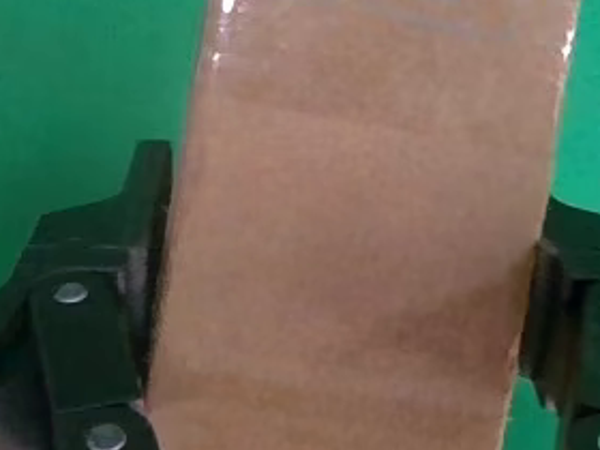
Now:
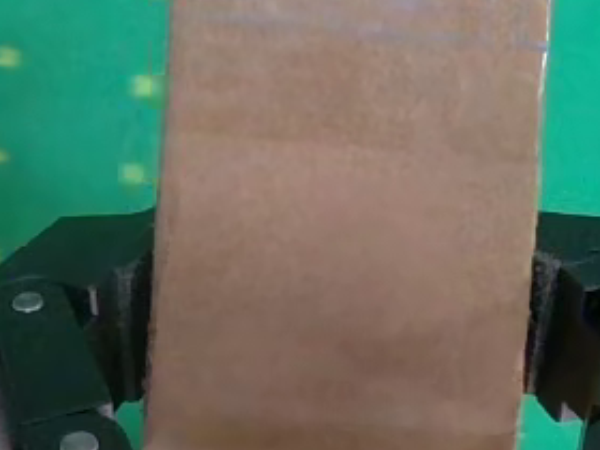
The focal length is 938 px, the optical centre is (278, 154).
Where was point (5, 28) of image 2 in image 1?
hidden
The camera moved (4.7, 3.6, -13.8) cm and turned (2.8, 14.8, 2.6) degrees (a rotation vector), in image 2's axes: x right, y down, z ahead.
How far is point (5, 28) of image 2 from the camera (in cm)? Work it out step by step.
In image 1: hidden, so can't triangulate
Depth by eye ~ 48.4 cm
